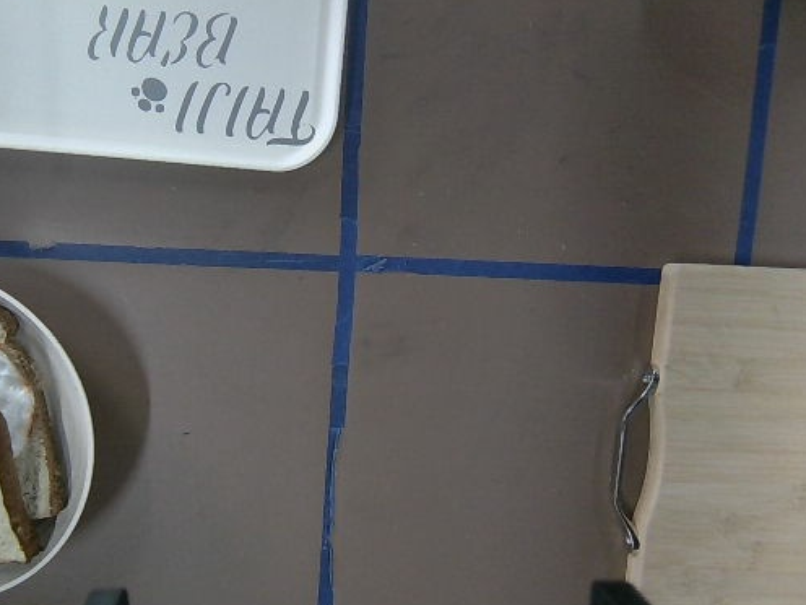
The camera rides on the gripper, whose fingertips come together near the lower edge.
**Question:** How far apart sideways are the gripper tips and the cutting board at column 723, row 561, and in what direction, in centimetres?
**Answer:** Right 24.8 centimetres.

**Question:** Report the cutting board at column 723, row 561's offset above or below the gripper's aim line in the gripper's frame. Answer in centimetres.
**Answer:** Down 11.7 centimetres.

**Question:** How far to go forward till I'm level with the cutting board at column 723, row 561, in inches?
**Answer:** 11.5 inches.

